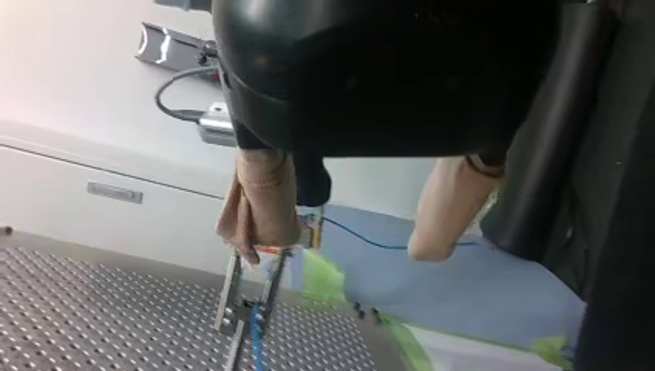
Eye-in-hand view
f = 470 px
| extra depth of the spot at pixel column 617, row 98 over the spot at pixel column 632, row 198 | 40.1 cm. |
| depth at the spot at pixel column 159, row 178 | 110.7 cm. |
| the spot at pixel column 498, row 334 camera range | 78.8 cm. |
| the spot at pixel column 603, row 209 z-depth | 104.5 cm. |
